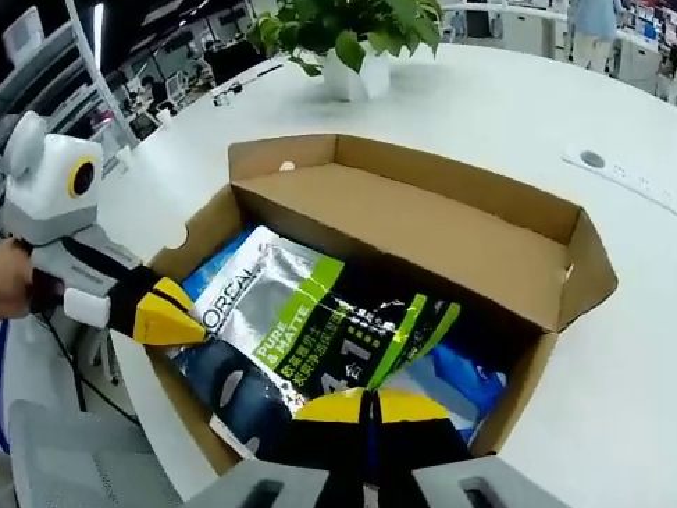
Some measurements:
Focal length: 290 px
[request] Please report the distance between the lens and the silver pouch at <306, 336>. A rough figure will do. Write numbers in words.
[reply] one hundred fifty-five millimetres
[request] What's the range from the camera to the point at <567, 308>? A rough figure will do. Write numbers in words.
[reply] one hundred thirteen millimetres
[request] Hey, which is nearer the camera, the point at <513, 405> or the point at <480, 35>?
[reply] the point at <513, 405>
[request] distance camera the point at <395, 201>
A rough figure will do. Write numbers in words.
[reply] two hundred fifty-one millimetres
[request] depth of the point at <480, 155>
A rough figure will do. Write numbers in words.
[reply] three hundred thirty-two millimetres
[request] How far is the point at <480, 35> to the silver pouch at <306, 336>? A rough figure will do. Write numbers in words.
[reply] four thousand nine hundred eighty-three millimetres
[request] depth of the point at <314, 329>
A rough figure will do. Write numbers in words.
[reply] one hundred fifty-five millimetres
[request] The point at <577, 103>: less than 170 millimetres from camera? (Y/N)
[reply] N
